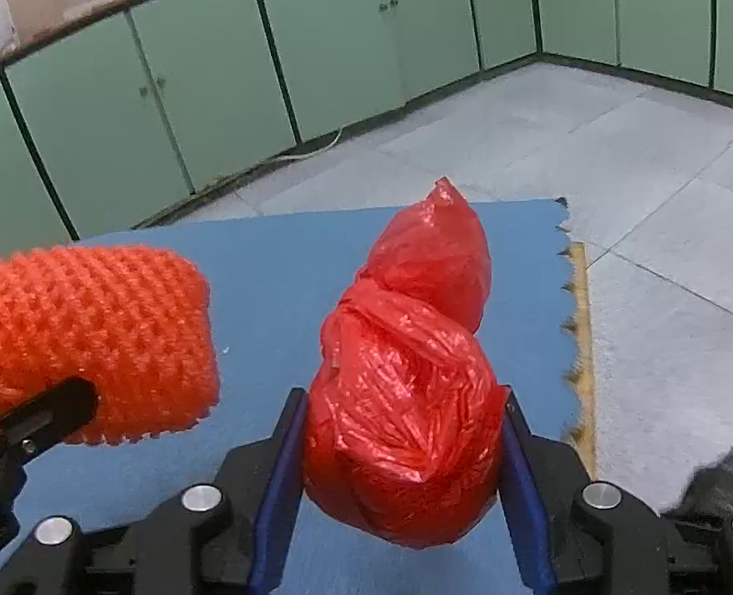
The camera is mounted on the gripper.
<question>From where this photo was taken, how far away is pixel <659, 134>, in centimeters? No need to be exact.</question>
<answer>149 cm</answer>
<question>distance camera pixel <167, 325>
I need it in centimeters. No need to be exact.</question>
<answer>17 cm</answer>
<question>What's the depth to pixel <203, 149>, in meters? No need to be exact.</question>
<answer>1.65 m</answer>
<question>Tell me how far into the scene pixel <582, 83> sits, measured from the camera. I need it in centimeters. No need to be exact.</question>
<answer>196 cm</answer>
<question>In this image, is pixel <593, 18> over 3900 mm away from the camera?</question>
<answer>nope</answer>
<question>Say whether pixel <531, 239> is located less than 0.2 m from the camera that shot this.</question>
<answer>nope</answer>
